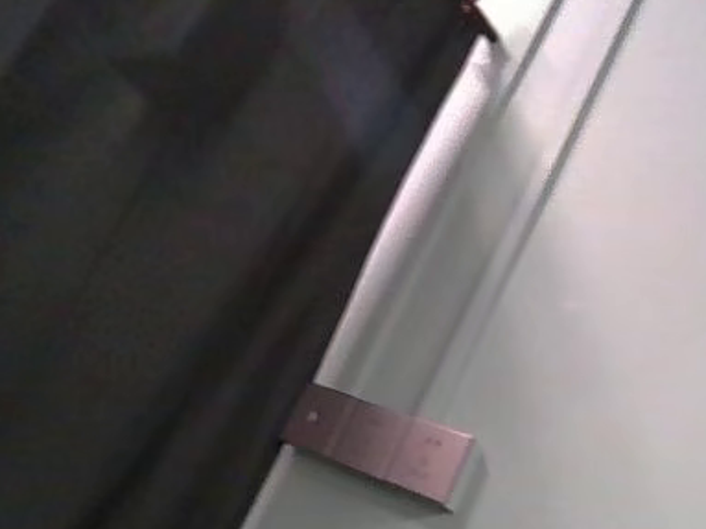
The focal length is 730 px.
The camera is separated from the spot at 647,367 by 804 mm.
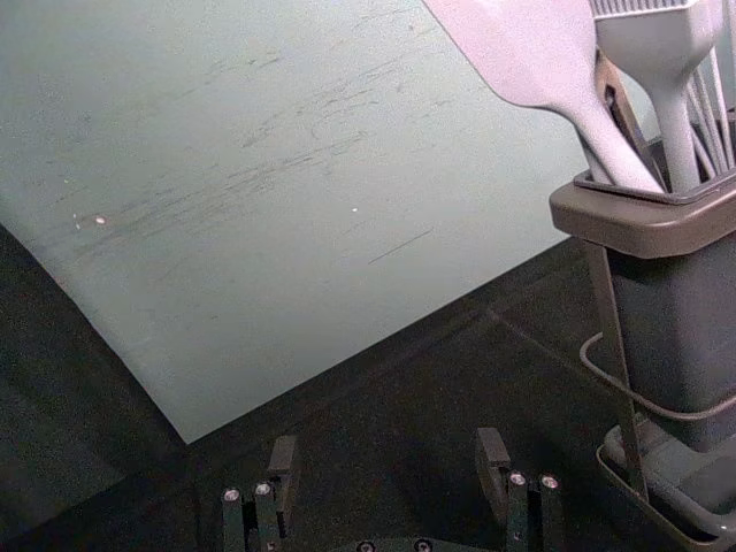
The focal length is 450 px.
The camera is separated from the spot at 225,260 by 659 mm.
